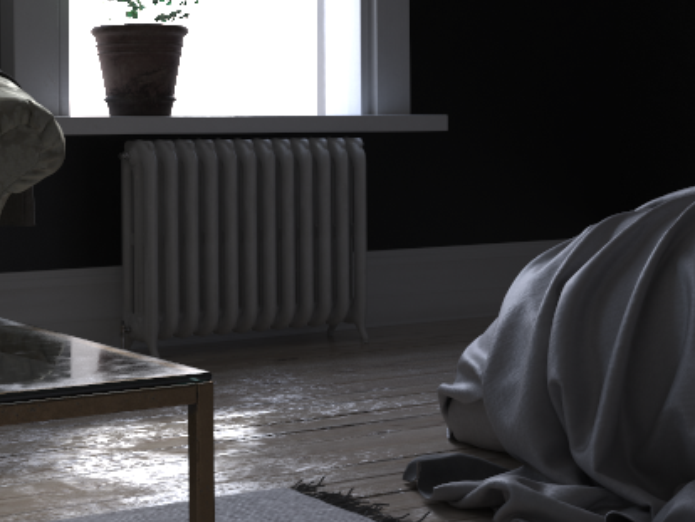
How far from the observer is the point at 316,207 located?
5968 mm

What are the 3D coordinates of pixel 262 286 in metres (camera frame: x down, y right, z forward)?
(0.10, -0.33, 5.84)

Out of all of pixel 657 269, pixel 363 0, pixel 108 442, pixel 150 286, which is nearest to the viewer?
pixel 657 269

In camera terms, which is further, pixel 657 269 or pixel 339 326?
pixel 339 326

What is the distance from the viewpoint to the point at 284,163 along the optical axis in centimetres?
578

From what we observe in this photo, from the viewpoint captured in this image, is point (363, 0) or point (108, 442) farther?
point (363, 0)

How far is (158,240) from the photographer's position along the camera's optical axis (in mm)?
5579

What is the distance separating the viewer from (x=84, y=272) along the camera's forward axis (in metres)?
5.70

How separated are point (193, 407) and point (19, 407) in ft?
0.76

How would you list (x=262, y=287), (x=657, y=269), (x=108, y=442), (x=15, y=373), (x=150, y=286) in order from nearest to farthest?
(x=15, y=373), (x=657, y=269), (x=108, y=442), (x=150, y=286), (x=262, y=287)

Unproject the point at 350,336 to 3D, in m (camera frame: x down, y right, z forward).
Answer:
(0.31, 0.01, 6.23)

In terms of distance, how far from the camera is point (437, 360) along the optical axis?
18.4 ft

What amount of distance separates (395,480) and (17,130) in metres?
1.28

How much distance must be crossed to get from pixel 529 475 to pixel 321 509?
532 mm

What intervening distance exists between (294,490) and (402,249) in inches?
124

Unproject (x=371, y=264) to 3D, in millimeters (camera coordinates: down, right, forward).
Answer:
(12, 100, 6507)

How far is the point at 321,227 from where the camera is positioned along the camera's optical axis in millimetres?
5912

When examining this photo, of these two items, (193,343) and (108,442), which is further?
(193,343)

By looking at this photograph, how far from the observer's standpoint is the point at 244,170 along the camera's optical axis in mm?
5695

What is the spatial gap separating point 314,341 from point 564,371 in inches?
104

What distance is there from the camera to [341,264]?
19.6ft

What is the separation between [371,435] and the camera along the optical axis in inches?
167

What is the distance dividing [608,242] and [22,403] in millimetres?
2308
